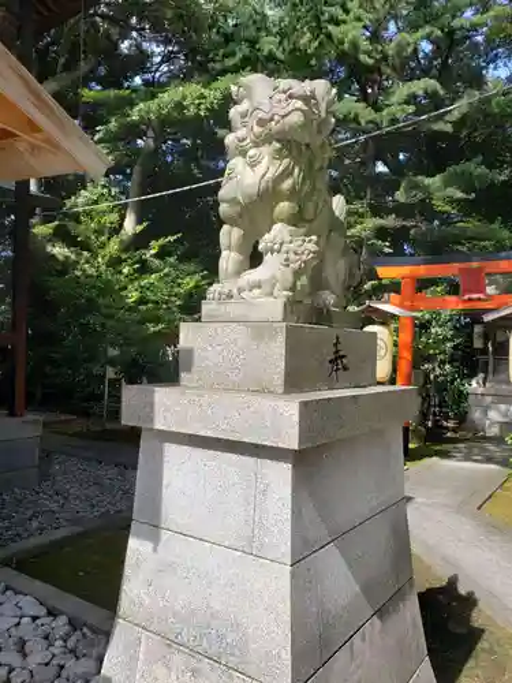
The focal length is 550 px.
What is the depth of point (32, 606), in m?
3.53
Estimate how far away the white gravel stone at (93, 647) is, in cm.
316.8
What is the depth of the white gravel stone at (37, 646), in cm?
317.2
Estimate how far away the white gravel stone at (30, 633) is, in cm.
328.1
